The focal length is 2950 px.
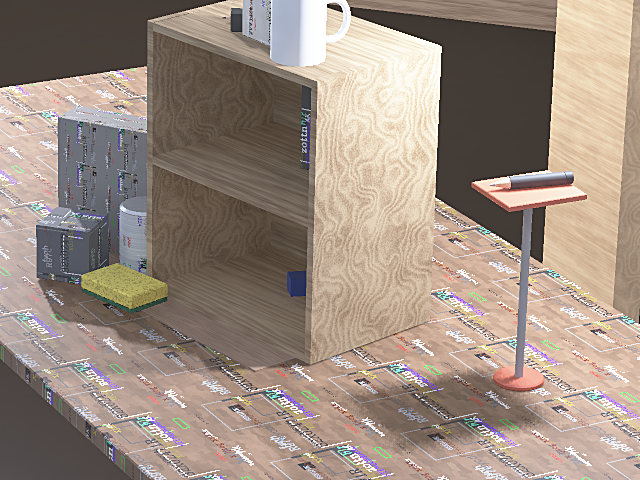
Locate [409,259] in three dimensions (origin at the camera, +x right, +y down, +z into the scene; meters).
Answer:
(0.126, 0.027, 4.146)

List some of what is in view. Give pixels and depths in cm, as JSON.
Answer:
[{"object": "box", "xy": [71, 244], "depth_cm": 428.9}, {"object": "mug", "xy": [302, 31], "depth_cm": 395.2}]

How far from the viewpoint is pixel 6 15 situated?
7727 mm

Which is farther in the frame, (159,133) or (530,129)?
(530,129)

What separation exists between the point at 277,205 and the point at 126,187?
16.09 inches

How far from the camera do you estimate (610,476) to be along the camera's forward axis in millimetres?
3769

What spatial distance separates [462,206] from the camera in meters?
6.514

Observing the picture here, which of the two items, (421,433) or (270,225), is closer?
(421,433)

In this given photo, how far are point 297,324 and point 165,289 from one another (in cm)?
21.5

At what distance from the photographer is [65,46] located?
749.7 centimetres

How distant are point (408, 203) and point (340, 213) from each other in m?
0.134

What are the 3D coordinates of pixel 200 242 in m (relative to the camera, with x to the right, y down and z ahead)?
(-0.175, 0.004, 4.326)

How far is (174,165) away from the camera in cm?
417.6

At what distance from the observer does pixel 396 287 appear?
4144 millimetres

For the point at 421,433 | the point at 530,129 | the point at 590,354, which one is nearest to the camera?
the point at 421,433

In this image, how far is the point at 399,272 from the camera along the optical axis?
413.9cm

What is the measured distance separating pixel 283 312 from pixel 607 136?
161.0 centimetres

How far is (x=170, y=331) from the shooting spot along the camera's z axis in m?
4.163
